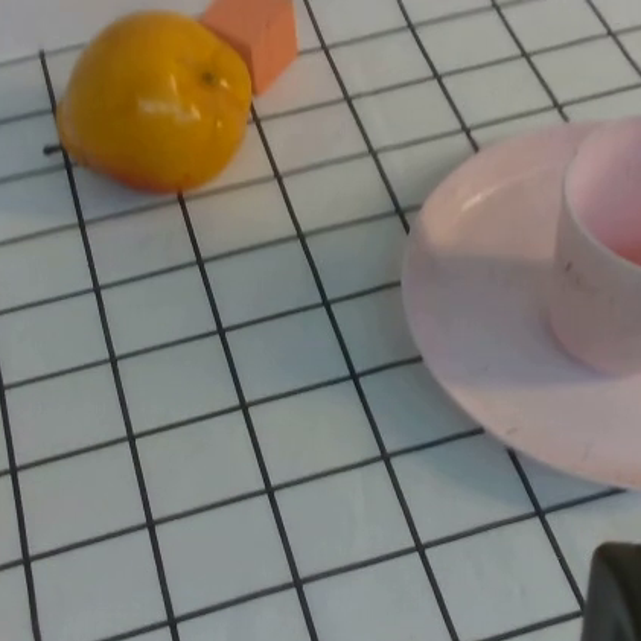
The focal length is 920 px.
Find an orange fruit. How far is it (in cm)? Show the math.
Pixel: (153, 114)
Opposite edges: (75, 64), (240, 138)
Size in pixels = √((240 - 75)² + (138 - 64)²) = 181 px
Real size ≈ 7.8 cm
Distance from the camera = focal length × real size / size in pixels = 920 × 7.8 / 181 = 39.6 cm
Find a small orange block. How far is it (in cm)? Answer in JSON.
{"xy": [258, 29], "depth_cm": 45.1}
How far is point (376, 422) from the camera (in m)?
0.38
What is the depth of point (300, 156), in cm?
45.5
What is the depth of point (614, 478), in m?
0.35
